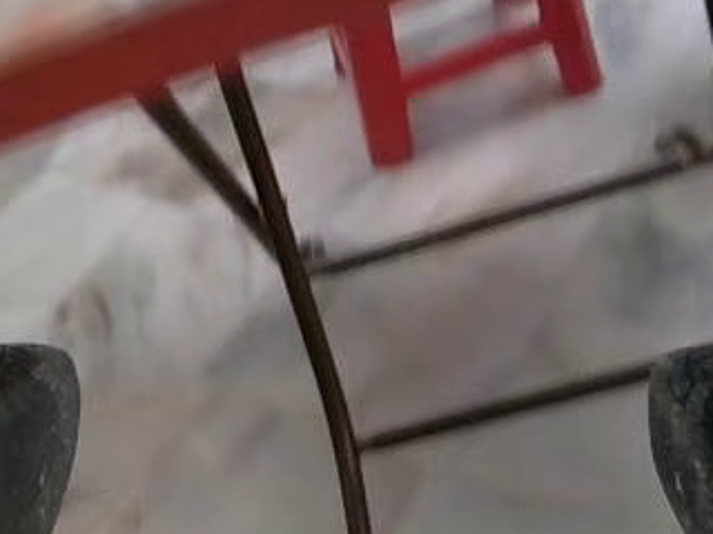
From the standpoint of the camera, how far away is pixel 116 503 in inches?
39.20

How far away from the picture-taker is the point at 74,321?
123.2 cm

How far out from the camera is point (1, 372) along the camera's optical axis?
0.08 metres

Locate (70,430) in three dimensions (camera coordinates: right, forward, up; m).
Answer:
(-0.034, 0.104, -0.019)

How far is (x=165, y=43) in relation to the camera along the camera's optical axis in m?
0.17

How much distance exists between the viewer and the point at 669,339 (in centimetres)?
94.7

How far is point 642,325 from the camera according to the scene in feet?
3.17

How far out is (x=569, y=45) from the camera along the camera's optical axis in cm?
123.7

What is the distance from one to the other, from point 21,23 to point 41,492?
12.7 centimetres

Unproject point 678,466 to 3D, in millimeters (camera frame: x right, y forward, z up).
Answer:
(34, 97, -21)

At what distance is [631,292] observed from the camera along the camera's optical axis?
1.00 meters

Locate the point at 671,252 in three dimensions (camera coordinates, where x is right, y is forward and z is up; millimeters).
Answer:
(353, 1031, 15)

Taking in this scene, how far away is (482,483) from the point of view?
0.90 m
